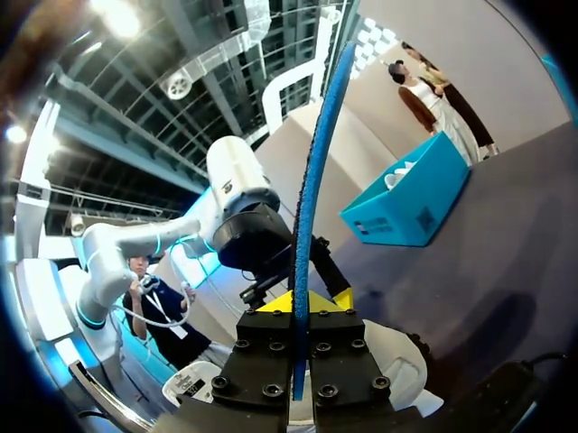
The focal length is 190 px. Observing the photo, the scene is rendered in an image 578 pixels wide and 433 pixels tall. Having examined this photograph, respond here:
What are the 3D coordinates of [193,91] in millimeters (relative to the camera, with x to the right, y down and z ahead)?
(-2435, -2952, 3022)

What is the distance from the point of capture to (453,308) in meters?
0.162

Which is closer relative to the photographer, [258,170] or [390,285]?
[258,170]

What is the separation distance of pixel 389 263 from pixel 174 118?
496.9 cm

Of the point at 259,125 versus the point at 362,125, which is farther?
the point at 259,125

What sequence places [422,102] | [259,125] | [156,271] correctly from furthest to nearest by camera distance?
1. [259,125]
2. [156,271]
3. [422,102]

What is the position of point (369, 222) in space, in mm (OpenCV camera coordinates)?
(187, 1, 498)

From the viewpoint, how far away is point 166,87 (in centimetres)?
216.5

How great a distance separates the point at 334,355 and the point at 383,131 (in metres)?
2.262

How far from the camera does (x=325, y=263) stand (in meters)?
0.207

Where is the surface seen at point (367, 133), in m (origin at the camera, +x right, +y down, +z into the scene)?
(0.737, -0.993, 1.888)

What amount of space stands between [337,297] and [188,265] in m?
2.008

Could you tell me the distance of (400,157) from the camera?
186.0cm

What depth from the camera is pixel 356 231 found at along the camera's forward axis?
645mm

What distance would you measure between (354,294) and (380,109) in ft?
6.869

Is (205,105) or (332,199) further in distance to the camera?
(205,105)

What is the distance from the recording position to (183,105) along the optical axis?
125.10 inches

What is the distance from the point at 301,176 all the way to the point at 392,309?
1.680 meters

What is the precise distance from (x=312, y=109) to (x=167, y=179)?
14.564 ft

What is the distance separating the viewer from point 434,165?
346 mm

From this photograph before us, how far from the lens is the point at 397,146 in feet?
5.986

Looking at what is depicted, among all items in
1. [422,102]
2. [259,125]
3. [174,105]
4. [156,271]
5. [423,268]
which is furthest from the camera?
[259,125]

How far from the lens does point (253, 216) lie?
7.48 inches
